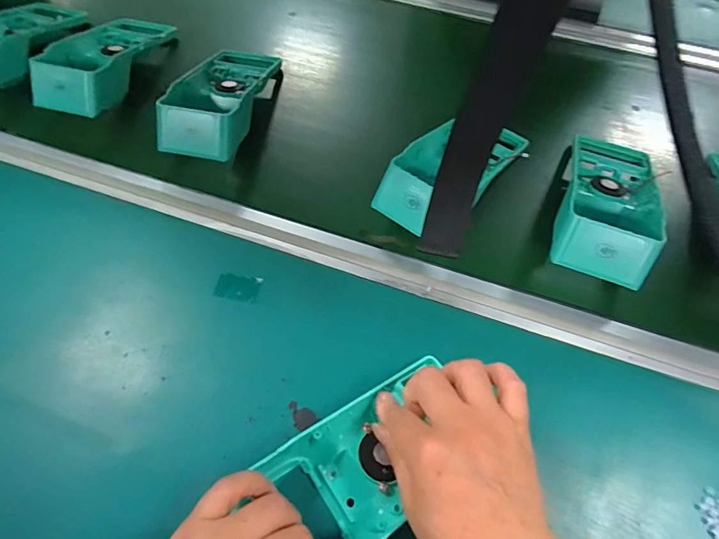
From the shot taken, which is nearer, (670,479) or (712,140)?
(670,479)

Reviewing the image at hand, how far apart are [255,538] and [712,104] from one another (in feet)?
2.345

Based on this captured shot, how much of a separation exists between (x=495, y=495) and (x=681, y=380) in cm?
23.0

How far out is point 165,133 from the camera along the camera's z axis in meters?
0.444

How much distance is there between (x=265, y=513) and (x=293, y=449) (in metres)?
0.071

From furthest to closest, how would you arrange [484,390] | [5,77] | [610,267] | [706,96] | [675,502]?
[706,96] → [5,77] → [610,267] → [675,502] → [484,390]

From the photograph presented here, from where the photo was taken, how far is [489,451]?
246 mm

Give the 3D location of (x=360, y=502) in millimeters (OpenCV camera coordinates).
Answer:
(0, 160, 301)

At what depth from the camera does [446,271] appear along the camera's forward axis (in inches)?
16.10

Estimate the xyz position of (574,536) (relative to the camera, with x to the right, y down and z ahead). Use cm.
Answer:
(15.5, 19.3, 31.7)

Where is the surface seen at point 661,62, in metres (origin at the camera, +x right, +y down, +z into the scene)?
(0.397, -0.272, 0.577)

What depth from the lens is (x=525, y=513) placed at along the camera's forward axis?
235mm

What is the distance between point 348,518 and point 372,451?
4.7 centimetres

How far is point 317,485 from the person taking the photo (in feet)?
1.032

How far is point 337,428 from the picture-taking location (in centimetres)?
31.0

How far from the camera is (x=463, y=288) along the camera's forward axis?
402 mm

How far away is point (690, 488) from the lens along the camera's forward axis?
1.050 feet

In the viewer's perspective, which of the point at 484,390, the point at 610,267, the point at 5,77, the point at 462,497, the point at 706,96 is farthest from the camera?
the point at 706,96

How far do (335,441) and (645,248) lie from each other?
300 mm

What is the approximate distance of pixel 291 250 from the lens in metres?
0.423

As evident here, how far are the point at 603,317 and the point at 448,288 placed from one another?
0.454ft

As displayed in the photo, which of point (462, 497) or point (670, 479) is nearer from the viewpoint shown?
point (462, 497)

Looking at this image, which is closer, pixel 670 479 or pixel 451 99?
pixel 670 479
